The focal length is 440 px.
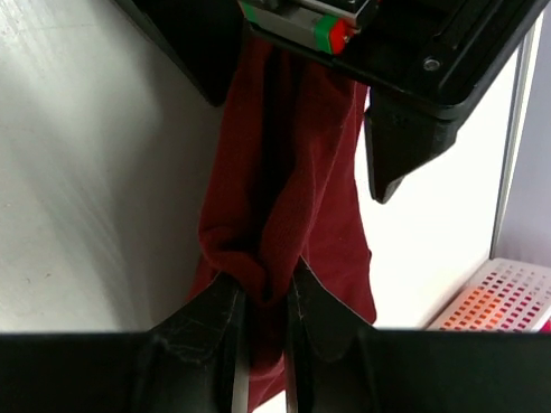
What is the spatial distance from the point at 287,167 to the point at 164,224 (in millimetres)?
113

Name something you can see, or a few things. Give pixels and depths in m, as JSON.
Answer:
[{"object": "dark maroon t-shirt", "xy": [282, 197], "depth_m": 0.132}]

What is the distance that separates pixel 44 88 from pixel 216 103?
0.260 ft

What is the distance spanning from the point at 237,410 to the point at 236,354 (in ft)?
0.056

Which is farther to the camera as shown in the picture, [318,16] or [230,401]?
[318,16]

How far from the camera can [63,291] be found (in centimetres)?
21.4

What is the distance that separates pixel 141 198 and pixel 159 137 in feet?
0.108

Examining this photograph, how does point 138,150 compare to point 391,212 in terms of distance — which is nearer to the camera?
point 138,150

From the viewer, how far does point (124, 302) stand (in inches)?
9.55

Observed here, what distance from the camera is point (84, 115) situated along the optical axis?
184mm

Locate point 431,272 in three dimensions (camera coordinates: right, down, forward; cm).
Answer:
(17.8, 7.5, 50.8)

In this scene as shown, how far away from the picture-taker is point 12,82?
0.161 metres

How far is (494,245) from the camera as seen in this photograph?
64.4 cm

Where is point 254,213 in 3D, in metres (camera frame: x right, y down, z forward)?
(-0.006, 0.002, 0.135)

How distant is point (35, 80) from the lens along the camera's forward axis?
16.6cm

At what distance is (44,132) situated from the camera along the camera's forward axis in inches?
6.96

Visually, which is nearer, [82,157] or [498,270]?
[82,157]

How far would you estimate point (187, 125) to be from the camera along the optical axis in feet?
0.723
